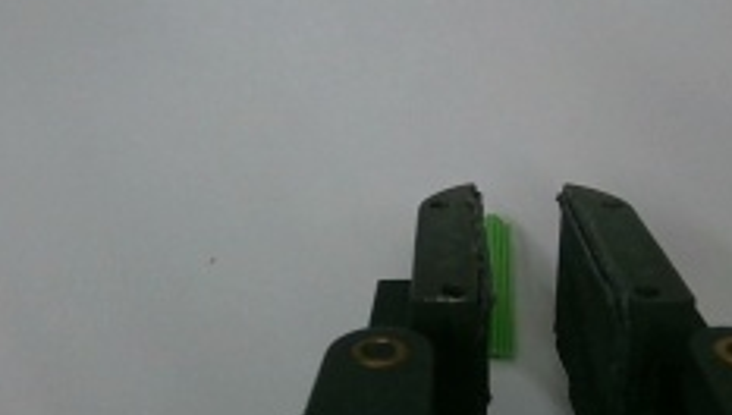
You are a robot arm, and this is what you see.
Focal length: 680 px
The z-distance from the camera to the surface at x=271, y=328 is 13 cm.
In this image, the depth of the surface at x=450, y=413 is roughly 8 cm.
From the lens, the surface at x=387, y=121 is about 14 cm away.
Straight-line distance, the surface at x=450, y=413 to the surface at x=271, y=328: 6 cm.
